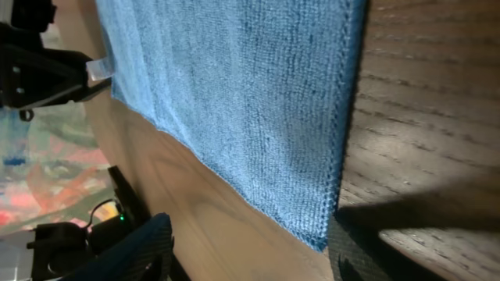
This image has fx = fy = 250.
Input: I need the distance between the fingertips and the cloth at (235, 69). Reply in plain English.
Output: Approximately 2.7 in.
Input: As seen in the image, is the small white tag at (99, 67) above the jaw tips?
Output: Yes.
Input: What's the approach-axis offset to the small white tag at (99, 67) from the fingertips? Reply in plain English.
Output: About 8.3 in along the axis.
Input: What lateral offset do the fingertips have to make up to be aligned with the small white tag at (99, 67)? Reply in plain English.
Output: Something like 6.5 in to the left.
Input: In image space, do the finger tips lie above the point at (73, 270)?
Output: Yes.
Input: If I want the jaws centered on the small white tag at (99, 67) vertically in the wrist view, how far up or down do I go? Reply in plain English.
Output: About 1.1 in up.
